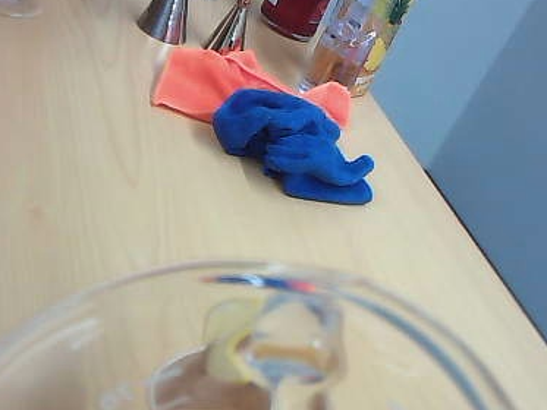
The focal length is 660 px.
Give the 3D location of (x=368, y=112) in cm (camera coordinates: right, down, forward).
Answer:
(12.8, -12.6, 89.4)

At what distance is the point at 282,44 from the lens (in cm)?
95.3

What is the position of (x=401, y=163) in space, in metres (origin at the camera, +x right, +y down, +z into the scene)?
(0.156, -0.051, 0.805)

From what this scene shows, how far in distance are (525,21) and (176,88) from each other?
186.8cm

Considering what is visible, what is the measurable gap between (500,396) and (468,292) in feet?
0.43

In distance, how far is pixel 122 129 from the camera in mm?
615

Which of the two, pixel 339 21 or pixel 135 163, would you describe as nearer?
pixel 135 163

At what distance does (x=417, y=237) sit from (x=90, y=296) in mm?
356

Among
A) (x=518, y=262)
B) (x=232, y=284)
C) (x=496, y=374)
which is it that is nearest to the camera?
(x=232, y=284)

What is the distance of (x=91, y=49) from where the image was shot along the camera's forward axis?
71.3 cm

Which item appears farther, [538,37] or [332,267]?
[538,37]

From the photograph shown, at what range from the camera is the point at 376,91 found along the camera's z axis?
2266 mm

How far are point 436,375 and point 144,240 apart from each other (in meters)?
0.25

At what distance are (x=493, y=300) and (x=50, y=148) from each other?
1.393ft

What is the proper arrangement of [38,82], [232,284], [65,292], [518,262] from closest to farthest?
[65,292]
[232,284]
[38,82]
[518,262]

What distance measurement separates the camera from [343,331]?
505 millimetres

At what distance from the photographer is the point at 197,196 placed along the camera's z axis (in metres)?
0.58

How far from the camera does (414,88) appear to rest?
231.3 centimetres

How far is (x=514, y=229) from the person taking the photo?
2.11 meters

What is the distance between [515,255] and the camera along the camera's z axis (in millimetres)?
2082

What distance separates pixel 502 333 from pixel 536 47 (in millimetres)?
1809

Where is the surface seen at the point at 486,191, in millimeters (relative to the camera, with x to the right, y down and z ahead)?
(736, -49, 2266)

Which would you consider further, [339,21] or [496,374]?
[339,21]
